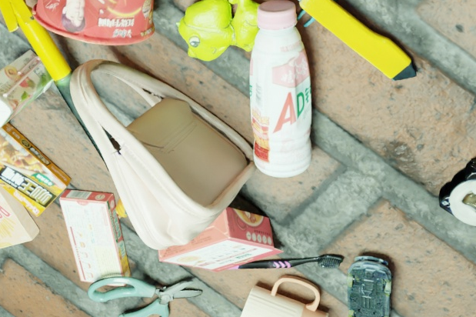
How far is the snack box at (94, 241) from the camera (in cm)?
103.7
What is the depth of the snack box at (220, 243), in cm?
91.4
